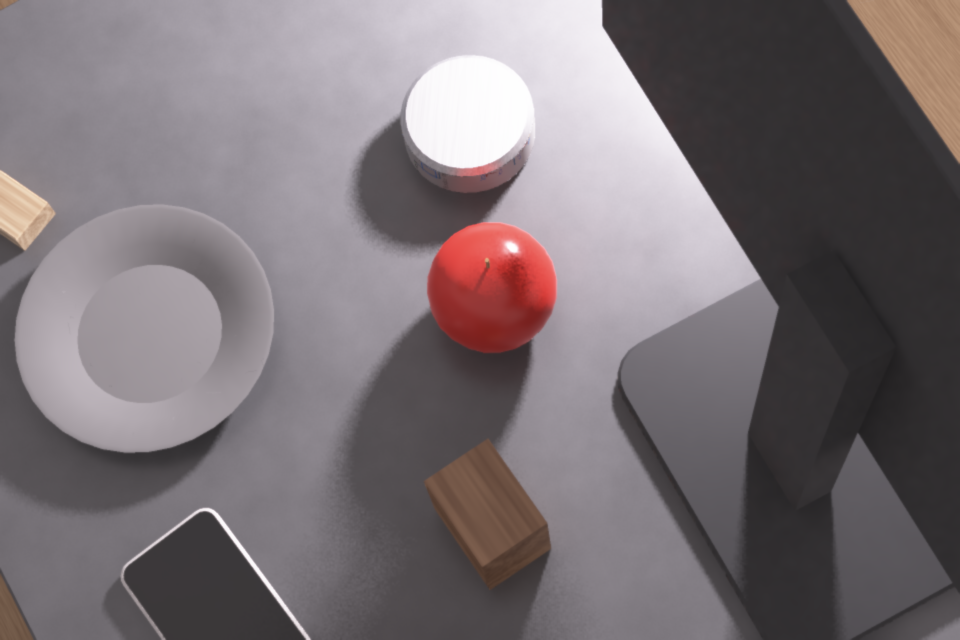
- what depth is the block at (489,513) at
A. 41.3 in
B. 71.4 in
C. 123.5 in
- A. 41.3 in
- The point at (876,20) or the point at (263,621): which one is farther away from the camera?
A. the point at (263,621)
B. the point at (876,20)
- B. the point at (876,20)
- Is the gap between the camera and the can at (468,124) smaller than 90 in?
A. Yes
B. No
- A. Yes
- What's the camera depth reading for the plate at (144,328)?
A. 70.2 in
B. 107.0 in
C. 46.0 in
D. 163.1 in
- C. 46.0 in
